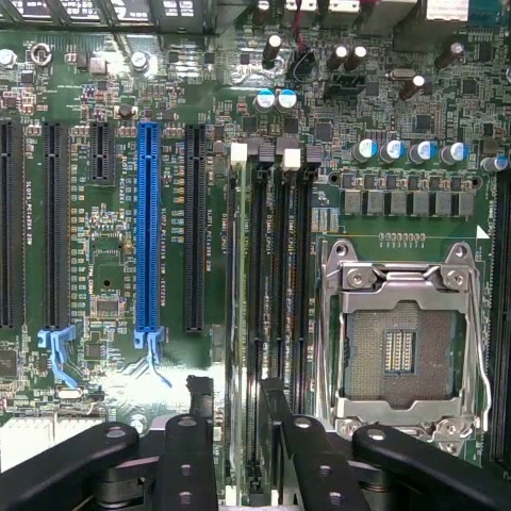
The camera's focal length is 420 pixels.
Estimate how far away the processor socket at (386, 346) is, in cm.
19.4
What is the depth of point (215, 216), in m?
0.190
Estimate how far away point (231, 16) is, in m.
0.184
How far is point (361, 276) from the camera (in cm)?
18.8
